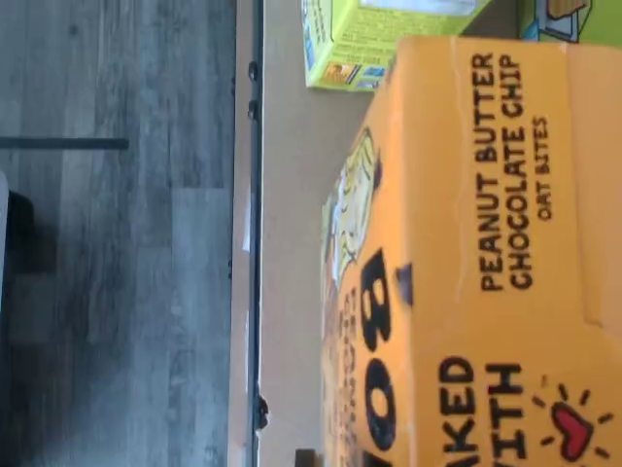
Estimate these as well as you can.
Operator: For the log: distance between the spot seen at 287,244 and the lime-green box seen at 374,43 (centimetres)? Leave out the unit.
Robot: 9.1
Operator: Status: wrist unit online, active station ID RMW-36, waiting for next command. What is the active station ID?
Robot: RMW-36
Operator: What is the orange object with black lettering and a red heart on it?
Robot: A box of oat bites
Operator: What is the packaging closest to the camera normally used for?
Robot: It is used to hold and store packaged snacks.
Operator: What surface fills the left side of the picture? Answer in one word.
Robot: Floor
Operator: How far into the scene is the lime-green box seen at 374,43, counting from the camera (centimetres)? Leave out the unit.
Robot: 22.9
